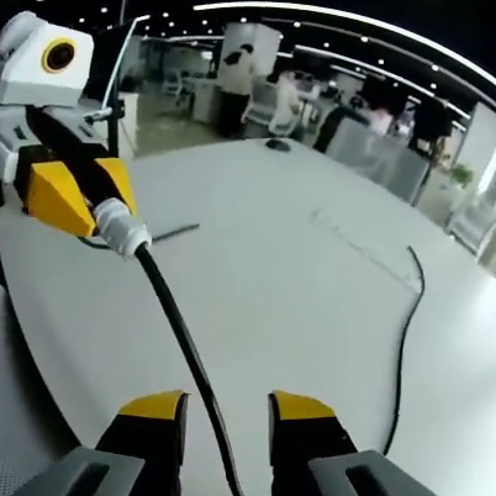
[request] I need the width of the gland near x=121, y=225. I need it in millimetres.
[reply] roughly 18 mm
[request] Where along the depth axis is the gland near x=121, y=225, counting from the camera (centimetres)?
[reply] roughly 11.4 cm
